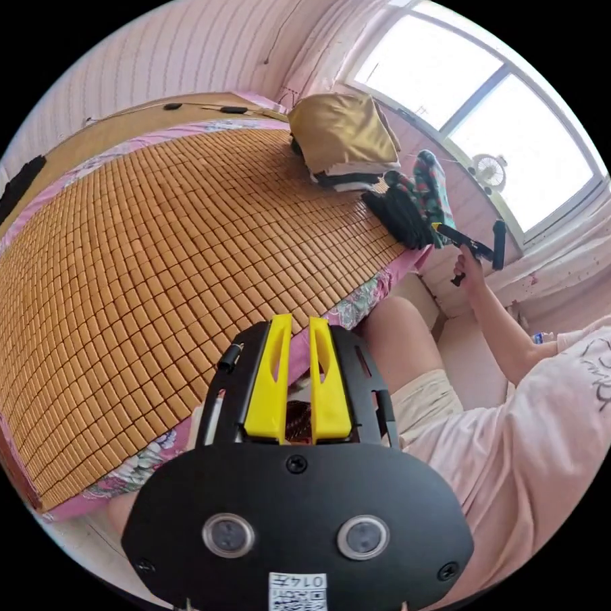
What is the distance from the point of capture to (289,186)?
0.564 meters

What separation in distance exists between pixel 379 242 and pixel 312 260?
0.947ft

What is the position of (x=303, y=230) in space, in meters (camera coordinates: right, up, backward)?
(-0.005, 0.204, -0.500)

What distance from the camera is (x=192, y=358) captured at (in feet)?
0.893

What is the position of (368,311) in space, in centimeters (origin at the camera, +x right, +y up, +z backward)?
(17.1, -1.6, -50.5)

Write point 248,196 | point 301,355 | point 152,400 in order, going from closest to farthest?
point 152,400 < point 301,355 < point 248,196

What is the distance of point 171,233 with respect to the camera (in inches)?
13.86

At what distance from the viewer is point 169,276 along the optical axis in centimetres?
31.0

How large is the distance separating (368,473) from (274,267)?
40.5 centimetres

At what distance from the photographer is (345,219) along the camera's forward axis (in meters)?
0.589

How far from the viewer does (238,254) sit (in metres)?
0.391

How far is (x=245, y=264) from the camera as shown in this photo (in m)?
0.387

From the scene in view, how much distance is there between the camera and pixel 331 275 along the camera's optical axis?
1.535 feet

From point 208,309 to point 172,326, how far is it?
2.83 inches

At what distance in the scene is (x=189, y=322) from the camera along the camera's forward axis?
11.58 inches

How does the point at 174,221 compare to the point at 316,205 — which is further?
the point at 316,205

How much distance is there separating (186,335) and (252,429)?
11.40 inches

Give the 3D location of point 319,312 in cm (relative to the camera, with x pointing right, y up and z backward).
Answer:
(2.9, -1.5, -41.4)

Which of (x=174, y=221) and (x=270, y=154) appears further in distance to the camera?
(x=270, y=154)

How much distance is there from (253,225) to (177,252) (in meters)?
0.193

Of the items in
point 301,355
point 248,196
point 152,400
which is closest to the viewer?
point 152,400

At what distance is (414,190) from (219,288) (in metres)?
0.722

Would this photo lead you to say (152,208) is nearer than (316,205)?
Yes
